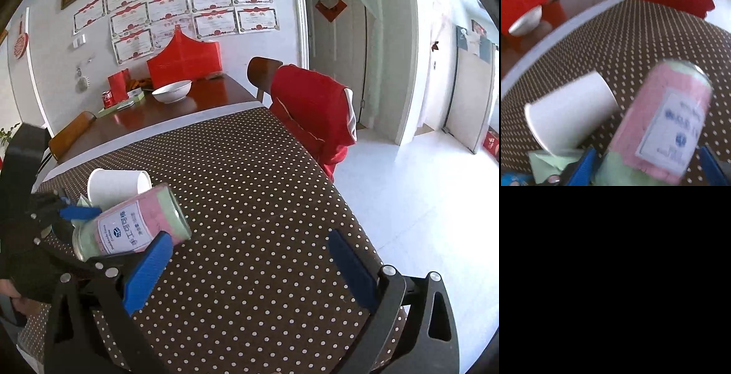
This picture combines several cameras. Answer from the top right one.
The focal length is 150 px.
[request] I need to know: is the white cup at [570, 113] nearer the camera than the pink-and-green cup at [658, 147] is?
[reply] no
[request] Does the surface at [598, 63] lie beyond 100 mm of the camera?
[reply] yes
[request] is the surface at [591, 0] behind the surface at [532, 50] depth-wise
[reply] yes
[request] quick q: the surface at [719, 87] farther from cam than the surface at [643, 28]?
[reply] no
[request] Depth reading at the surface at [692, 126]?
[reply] 92 mm
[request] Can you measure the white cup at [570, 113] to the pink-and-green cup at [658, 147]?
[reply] 88 mm
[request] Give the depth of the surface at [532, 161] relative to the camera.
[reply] 118 mm
